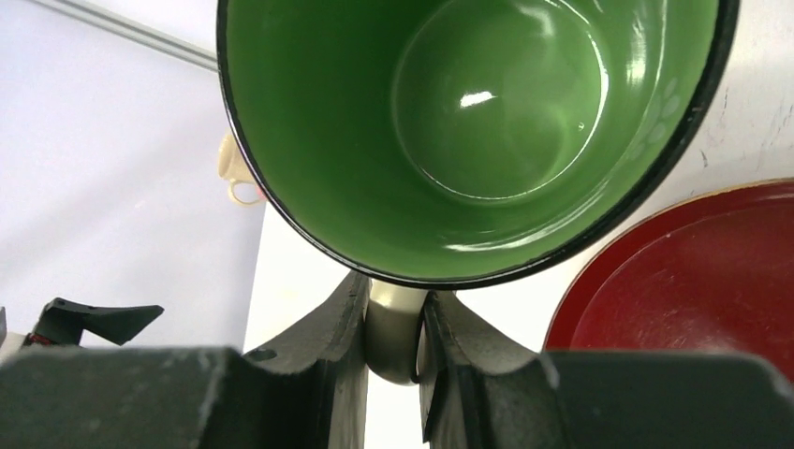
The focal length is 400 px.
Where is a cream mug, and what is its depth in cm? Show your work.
Pixel: (232, 168)
Edges: (220, 145), (251, 205)
Span in the image = √((251 - 220)² + (205 - 145)²) = 68 px
Actual span ≈ 12.1 cm
Distance = focal length · actual span / span in the image = 400 · 12.1 / 68 = 71.2 cm
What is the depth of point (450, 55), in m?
0.138
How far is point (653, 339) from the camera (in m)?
0.282
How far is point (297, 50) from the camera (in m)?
0.119
